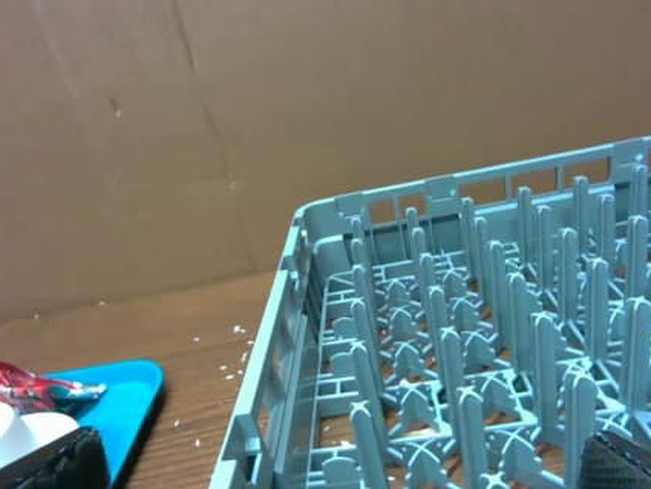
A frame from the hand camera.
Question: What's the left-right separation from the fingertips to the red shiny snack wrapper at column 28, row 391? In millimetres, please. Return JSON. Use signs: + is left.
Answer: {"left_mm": 269}

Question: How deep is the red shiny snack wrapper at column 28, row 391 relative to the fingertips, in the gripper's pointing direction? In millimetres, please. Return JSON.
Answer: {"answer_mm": 267}

